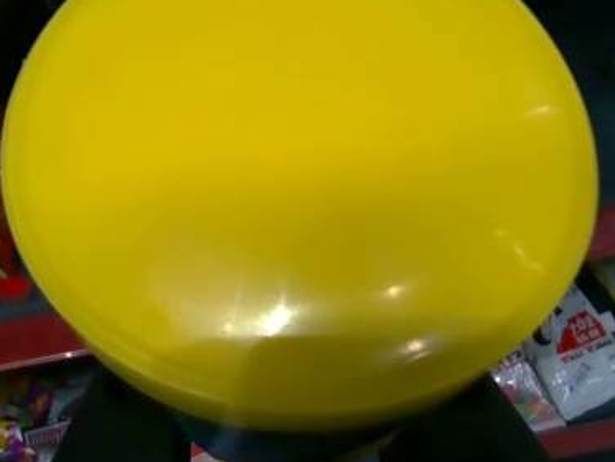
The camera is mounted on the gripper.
Is the spot at pixel (9, 358) or the spot at pixel (602, 375) the nearer one?
Answer: The spot at pixel (9, 358)
Out of the spot at pixel (553, 441) and the spot at pixel (22, 287), which is closer in?
Answer: The spot at pixel (22, 287)
So how far away from us is the spot at pixel (607, 0) in this picture? Answer in centimetres. No need to be exact.
Answer: Approx. 68 cm
Quick check: how far is the spot at pixel (53, 391) from the spot at pixel (553, 441)? Answer in centimetres. No need to be exact.
Answer: Approx. 71 cm
For the spot at pixel (602, 99) and the spot at pixel (53, 391), which is farther from the camera?
Answer: The spot at pixel (53, 391)
How far is the spot at pixel (22, 287) from the spot at pixel (602, 375)? Answer in centimetres. No need to be exact.
Answer: Approx. 75 cm
